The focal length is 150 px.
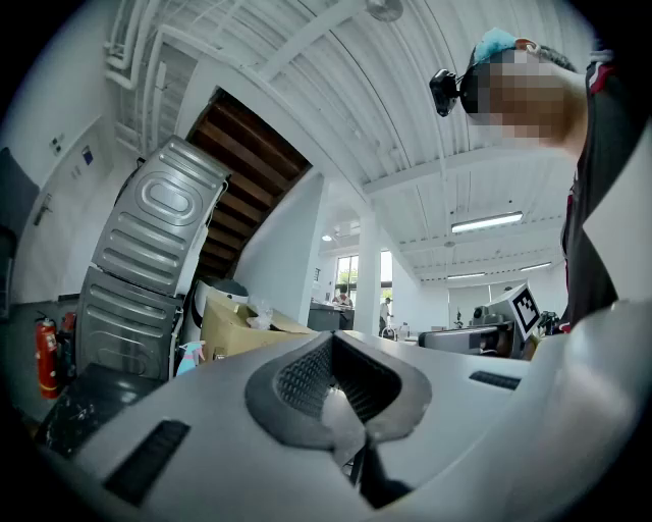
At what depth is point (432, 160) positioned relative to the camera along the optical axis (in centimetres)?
129.4

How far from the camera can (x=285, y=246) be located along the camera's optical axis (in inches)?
59.17

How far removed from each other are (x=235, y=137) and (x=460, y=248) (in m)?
3.983

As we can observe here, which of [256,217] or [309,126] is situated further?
[256,217]

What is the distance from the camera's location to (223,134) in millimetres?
1099

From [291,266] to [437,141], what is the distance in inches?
66.35

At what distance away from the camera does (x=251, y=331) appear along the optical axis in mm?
611

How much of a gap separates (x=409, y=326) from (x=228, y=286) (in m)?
4.643

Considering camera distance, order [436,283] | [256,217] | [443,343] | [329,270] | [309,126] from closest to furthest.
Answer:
[443,343] → [309,126] → [256,217] → [329,270] → [436,283]

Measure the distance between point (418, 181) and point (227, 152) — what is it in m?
2.011

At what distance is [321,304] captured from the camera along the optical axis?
1.375 meters

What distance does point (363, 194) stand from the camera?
174.5cm

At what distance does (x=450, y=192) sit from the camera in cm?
153.6

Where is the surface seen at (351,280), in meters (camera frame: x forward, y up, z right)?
(3.043, -0.456, 0.512)

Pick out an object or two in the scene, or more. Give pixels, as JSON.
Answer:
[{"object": "spray bottle", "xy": [188, 357]}]

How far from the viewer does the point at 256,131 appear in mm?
1164

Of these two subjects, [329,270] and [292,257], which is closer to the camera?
[292,257]

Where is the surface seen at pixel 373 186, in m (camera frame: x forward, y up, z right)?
(1.745, 0.888, 0.575)
